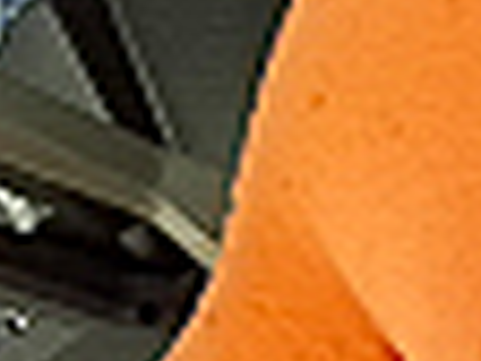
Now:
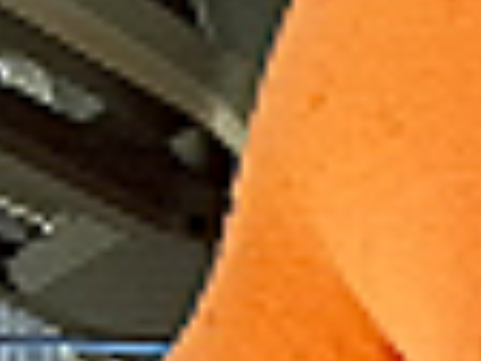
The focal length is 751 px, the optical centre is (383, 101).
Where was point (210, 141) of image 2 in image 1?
[156, 236]
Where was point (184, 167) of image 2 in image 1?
[133, 260]
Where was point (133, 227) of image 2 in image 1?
[90, 322]
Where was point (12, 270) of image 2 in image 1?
out of view
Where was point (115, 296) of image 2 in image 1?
out of view
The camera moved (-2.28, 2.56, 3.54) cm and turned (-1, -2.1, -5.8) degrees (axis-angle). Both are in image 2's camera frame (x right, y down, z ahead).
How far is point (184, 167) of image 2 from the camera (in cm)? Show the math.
Match in image 1: (133, 260)
Lens distortion: small
Without the rotation = (133, 260) rotated by (1, 2.1, 5.8) degrees = (150, 220)
Disparity in y = 220 - 167 = 53 px
Pixels from centre = 220 - 101 = 119 px
Depth = (focal length * move down - pixels from centre * move ahead) / disparity = (751 * 2.56 - 119 * 3.54) / 53 = (1922.56 - 421.26) / 53 = 1501.3 / 53 = 28.3 cm
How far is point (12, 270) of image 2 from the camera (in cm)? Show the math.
Match in image 1: out of view, so can't triangulate
Depth ≈ 29.7 cm
